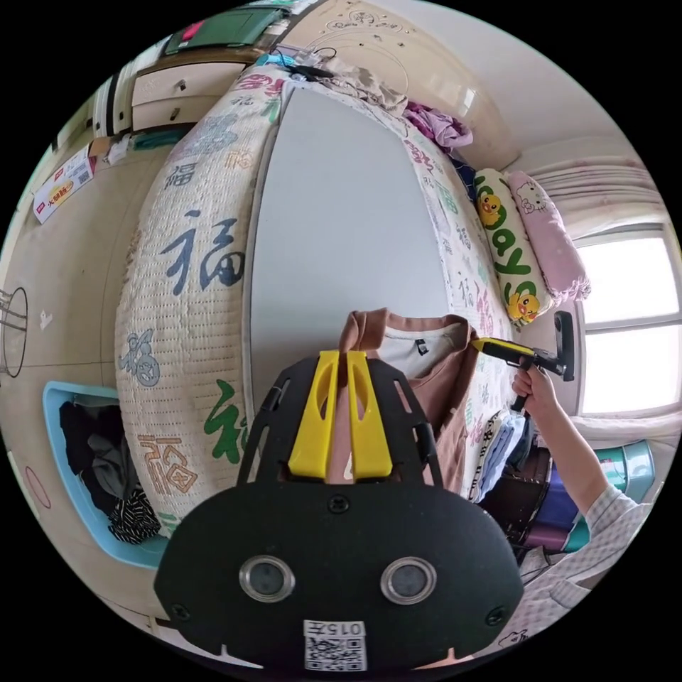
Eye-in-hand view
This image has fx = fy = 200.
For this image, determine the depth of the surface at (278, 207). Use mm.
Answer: It's about 258 mm away.
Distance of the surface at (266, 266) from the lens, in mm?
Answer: I'd say 246 mm.
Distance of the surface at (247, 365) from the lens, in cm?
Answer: It's 23.5 cm away.
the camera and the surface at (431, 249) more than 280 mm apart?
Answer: yes
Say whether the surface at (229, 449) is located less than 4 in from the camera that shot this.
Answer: no
